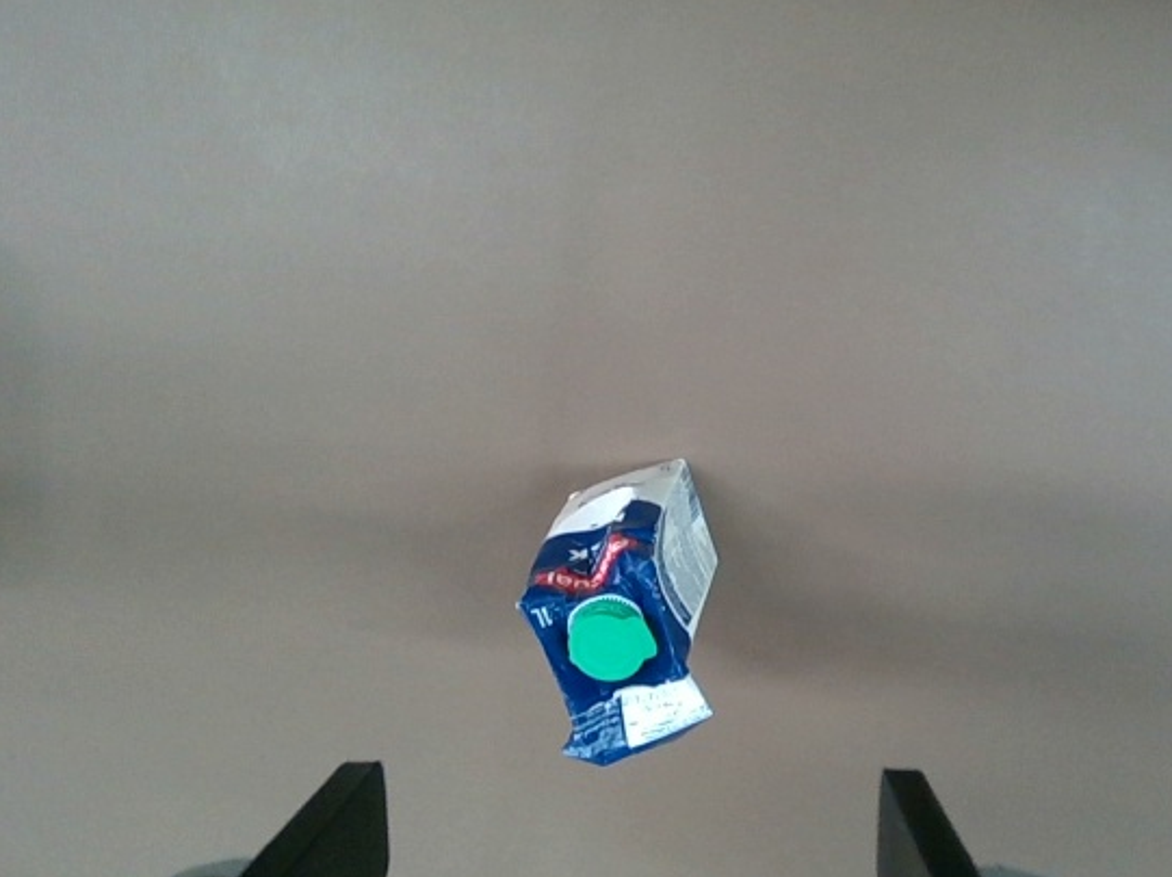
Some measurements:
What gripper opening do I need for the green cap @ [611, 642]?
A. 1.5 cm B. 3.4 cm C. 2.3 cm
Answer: B
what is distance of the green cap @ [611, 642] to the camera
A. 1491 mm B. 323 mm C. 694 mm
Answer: B
